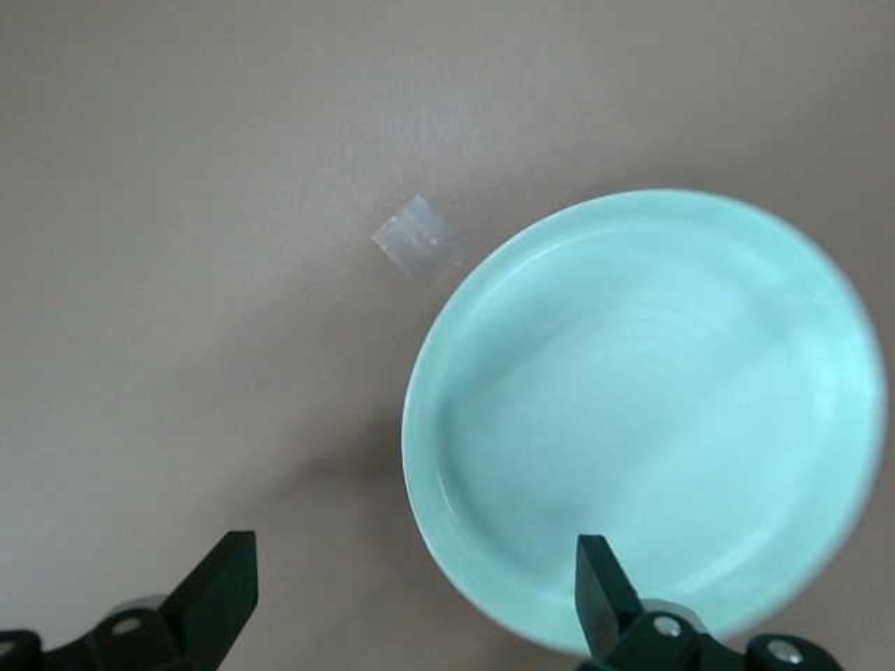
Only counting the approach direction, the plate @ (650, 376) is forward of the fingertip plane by 55 mm.
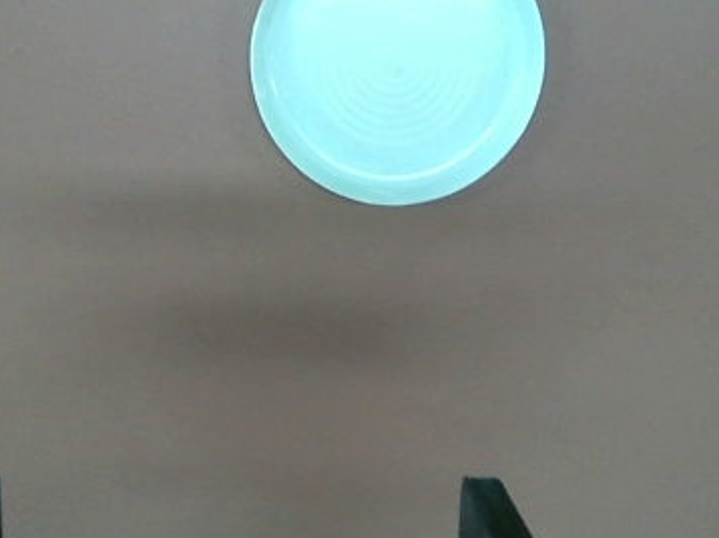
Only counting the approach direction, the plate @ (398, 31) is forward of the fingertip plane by 341 mm.
